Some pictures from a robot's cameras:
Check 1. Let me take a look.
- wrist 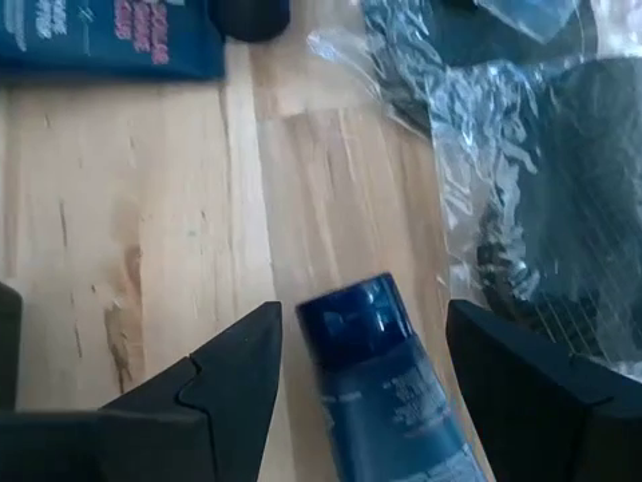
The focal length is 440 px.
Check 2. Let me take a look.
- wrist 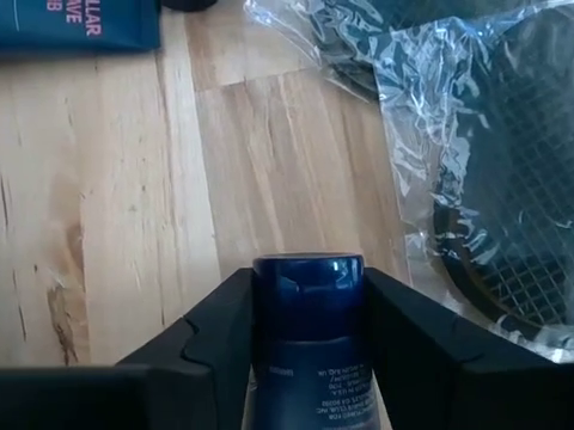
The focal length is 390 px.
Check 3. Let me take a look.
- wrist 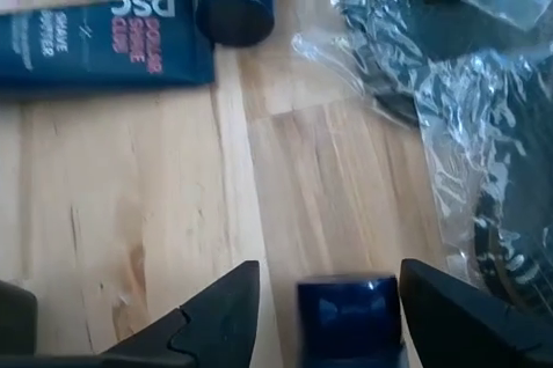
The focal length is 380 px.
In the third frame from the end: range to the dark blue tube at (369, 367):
10.6 centimetres
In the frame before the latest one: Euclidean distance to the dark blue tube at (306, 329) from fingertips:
2.4 centimetres
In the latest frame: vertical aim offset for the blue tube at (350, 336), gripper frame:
Down 0.5 centimetres
